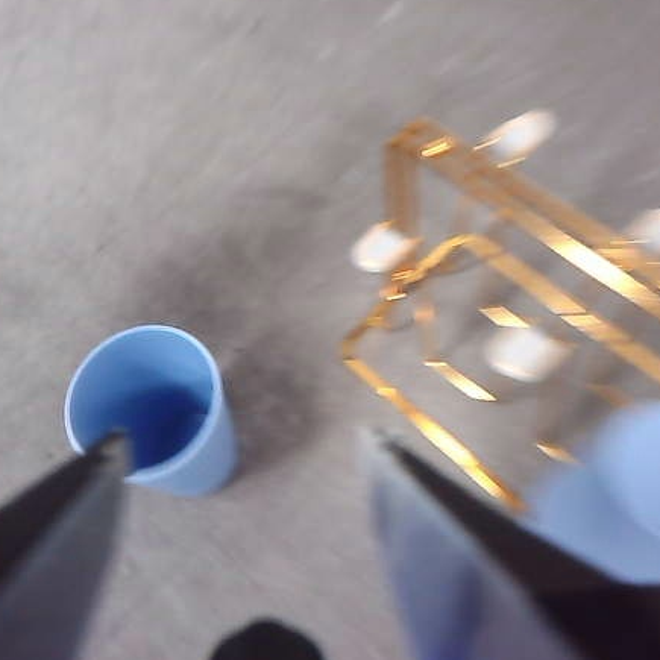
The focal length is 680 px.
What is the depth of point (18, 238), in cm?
54.6
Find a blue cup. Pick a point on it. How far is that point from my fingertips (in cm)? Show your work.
Where the fingertips would meet: pixel (257, 447), depth ~ 13.4 cm
Blue cup: pixel (149, 381), depth ~ 41.2 cm
Forward = object depth - fingertip depth = 41.2 - 13.4 = 27.8 cm
Right of the fingertips ~ -6.5 cm
Down from the fingertips ~ 1.4 cm
Distance = sqrt(forward**2 + right**2 + down**2) = sqrt(27.8**2 + (-6.5)**2 + 1.4**2) = 28.6 cm
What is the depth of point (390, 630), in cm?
38.1
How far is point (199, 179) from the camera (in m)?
0.548
